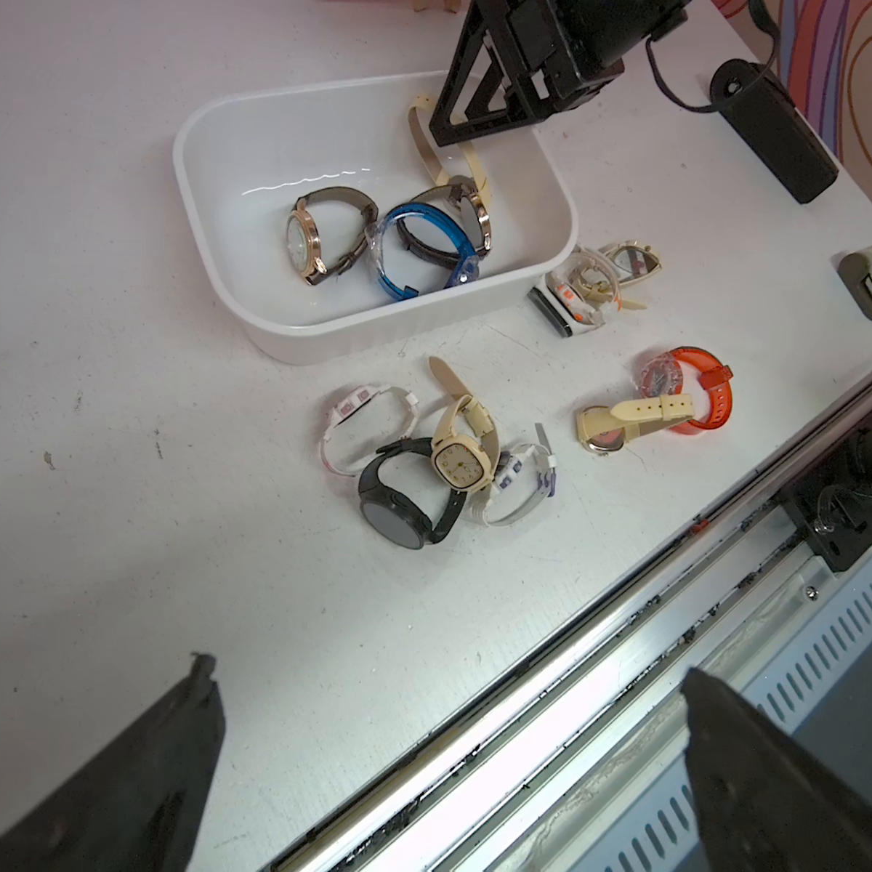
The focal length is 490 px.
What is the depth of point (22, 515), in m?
0.27
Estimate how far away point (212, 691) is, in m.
0.10
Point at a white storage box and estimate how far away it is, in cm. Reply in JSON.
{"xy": [271, 147], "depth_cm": 33.7}
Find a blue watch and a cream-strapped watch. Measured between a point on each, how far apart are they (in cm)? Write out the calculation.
Blue watch: pixel (411, 210), depth ~ 35.5 cm
Cream-strapped watch: pixel (610, 428), depth ~ 33.7 cm
Offset across the image ~ 20.3 cm
Depth offset = 35.5 - 33.7 = 1.8 cm
Straight-line distance = sqrt(offset across the image**2 + depth offset**2) = sqrt(20.3**2 + 1.8**2) = 20.4 cm
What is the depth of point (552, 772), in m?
0.29
